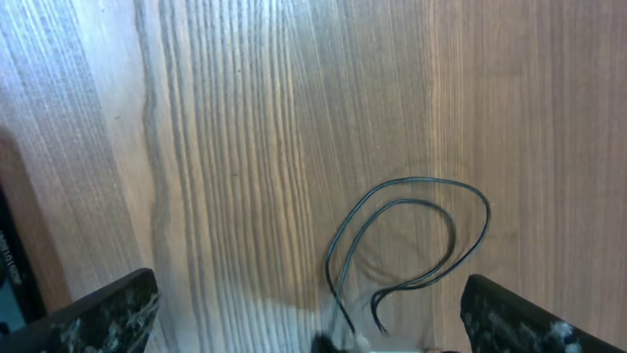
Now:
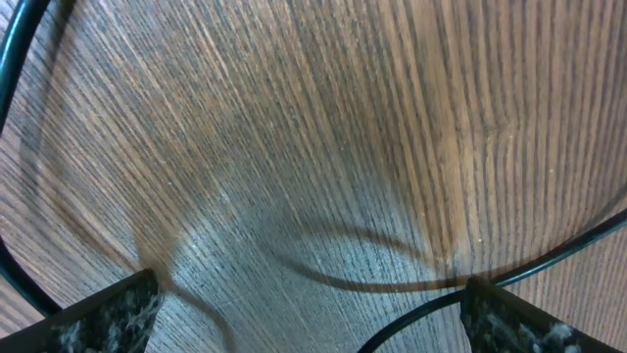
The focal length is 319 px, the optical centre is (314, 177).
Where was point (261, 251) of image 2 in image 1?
[390, 276]
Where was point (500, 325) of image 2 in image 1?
on the gripper
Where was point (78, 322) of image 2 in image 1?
on the gripper
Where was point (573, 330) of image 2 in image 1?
on the gripper
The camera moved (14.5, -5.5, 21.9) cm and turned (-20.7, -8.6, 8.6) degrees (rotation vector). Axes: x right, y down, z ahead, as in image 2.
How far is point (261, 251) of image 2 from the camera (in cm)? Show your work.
Match in image 1: (390, 276)
Lens distortion: small
Corrected for the turn = (390, 276) rotated by (20.7, 8.6, -8.6) degrees = (445, 144)
Shift in x = 445 - 261 = 184 px
Pixels from centre = 445 - 314 = 131 px
Depth = (focal length * move right - pixels from centre * move ahead) / shift = (319 * 14.5 - 131 * 21.9) / 184 = (4625.5 - 2868.9) / 184 = 1756.6 / 184 = 9.5 cm
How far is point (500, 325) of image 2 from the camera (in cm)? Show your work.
Match in image 1: it moves with the camera, so can't triangulate
Estimated depth ~ 7.7 cm
